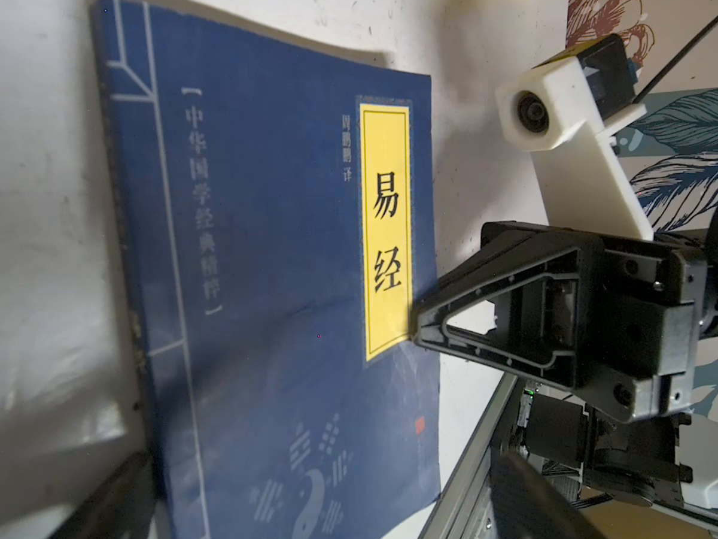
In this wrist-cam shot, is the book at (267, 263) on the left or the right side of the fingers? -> Left, judging by the image.
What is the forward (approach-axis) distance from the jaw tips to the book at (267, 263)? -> Close to 3.6 cm.
